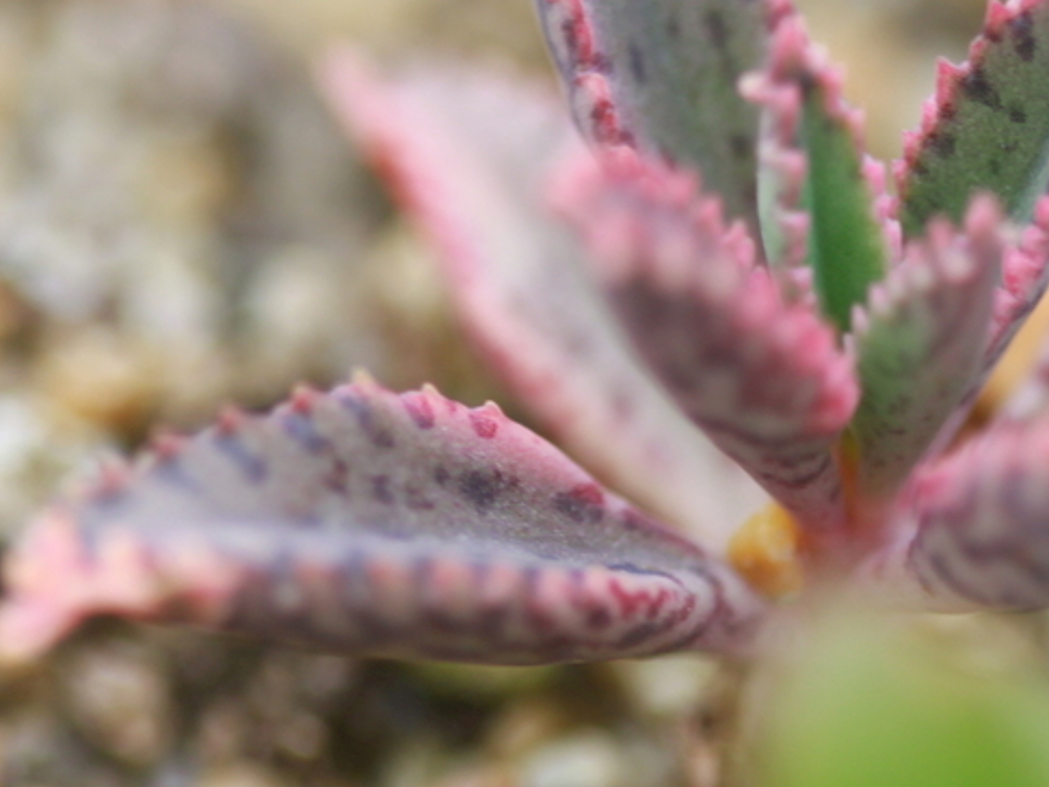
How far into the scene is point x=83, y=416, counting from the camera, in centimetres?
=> 16.0
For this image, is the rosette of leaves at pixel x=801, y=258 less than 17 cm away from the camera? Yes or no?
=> yes
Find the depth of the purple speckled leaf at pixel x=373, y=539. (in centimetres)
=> 12.0
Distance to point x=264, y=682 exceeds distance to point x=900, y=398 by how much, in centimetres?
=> 2.5
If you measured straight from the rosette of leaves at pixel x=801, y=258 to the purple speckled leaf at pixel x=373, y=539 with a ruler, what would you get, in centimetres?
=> 2.3
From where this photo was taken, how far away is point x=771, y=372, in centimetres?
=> 12.0
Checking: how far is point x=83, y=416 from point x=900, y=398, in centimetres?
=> 5.5
